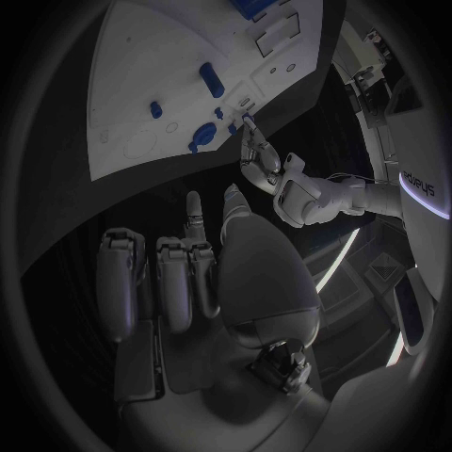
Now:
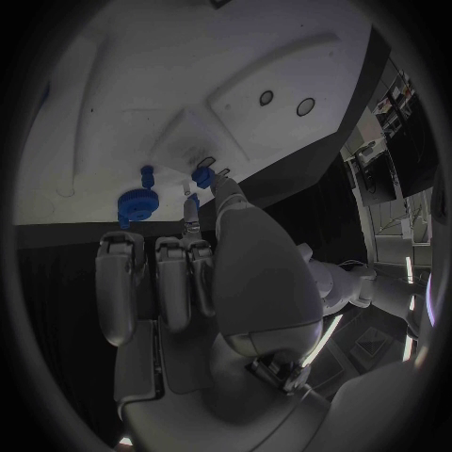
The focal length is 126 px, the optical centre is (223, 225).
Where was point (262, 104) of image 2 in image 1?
[271, 73]
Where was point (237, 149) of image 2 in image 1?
[259, 92]
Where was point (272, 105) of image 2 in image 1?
[275, 72]
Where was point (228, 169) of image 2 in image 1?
[254, 103]
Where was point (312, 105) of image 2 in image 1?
[294, 66]
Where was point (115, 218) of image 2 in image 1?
[183, 151]
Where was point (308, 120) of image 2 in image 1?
[294, 71]
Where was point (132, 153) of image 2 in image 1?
[215, 101]
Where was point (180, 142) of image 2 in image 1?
[238, 94]
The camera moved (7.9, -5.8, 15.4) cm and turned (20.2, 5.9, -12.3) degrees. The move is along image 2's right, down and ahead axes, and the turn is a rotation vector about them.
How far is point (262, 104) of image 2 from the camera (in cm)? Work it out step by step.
Same point in image 1: (271, 73)
Lens distortion: too large to triangulate
Depth by eye ≈ 8.4 cm
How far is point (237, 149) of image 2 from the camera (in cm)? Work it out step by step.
Same point in image 1: (259, 92)
Lens distortion: too large to triangulate
Depth by eye ≈ 14.2 cm
